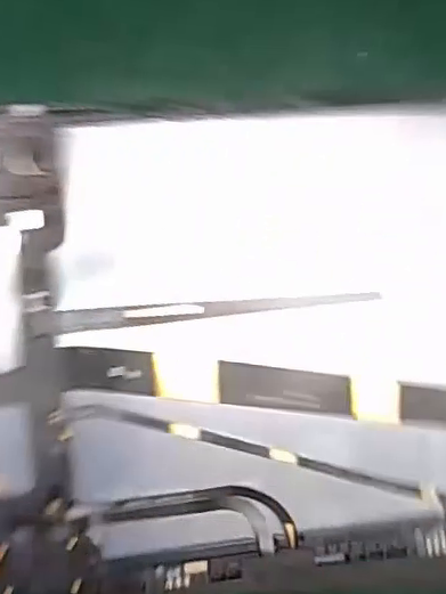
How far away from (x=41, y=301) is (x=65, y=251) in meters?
0.016

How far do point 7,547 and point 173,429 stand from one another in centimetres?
6.4

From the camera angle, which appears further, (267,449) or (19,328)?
(267,449)

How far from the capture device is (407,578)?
27.6cm

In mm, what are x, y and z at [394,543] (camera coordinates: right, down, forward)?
(57, 84, 230)

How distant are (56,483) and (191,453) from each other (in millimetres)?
43

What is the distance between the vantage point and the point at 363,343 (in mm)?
227

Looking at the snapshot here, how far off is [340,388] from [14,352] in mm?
104

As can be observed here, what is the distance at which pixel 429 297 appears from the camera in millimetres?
233

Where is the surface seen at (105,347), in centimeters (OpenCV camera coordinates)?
(-3.6, 1.6, 20.6)

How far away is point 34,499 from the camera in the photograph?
0.202m

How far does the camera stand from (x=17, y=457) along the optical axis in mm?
201

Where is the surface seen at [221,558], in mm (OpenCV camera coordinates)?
(-1, 85, 215)

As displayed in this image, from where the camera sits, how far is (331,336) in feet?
0.738

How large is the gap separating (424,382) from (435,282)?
33mm

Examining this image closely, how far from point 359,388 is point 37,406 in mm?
104

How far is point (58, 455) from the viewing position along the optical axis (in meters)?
0.201

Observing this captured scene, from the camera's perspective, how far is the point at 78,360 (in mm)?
204

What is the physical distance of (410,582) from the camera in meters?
0.275

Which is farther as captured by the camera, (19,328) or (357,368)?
(357,368)
